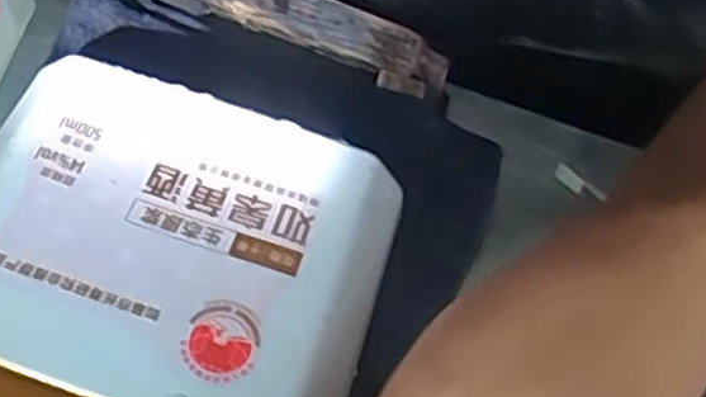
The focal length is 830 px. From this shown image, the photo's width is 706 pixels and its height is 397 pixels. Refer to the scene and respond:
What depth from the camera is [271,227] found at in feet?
0.70

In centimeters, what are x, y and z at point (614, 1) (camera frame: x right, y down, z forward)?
(7.9, -6.0, 25.6)

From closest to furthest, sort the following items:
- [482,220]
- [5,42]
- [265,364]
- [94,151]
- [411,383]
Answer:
[411,383] → [265,364] → [94,151] → [482,220] → [5,42]

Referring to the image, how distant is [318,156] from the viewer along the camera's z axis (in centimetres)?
22.8

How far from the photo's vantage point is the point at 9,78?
376 mm

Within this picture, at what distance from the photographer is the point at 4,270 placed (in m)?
0.19

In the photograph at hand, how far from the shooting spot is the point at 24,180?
8.09 inches

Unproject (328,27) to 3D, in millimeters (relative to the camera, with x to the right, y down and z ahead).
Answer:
(-9, -61, 293)

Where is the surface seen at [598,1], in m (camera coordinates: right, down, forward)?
(0.076, -0.061, 0.259)

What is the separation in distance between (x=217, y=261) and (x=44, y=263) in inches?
1.62

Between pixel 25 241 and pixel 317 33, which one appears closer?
pixel 25 241

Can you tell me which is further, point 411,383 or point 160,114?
point 160,114

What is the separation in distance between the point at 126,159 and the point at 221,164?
0.082 ft

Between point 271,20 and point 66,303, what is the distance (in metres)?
0.14

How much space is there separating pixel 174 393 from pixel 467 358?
0.07 meters

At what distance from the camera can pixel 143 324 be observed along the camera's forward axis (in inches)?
7.55

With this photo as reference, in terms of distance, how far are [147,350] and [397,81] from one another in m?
0.14

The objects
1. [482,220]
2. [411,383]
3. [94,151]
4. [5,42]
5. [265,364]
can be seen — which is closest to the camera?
[411,383]

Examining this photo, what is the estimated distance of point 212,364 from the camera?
7.47 inches

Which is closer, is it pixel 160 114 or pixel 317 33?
pixel 160 114

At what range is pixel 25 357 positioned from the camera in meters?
0.18

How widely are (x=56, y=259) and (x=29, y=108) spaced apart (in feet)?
0.16

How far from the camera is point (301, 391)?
0.19 meters
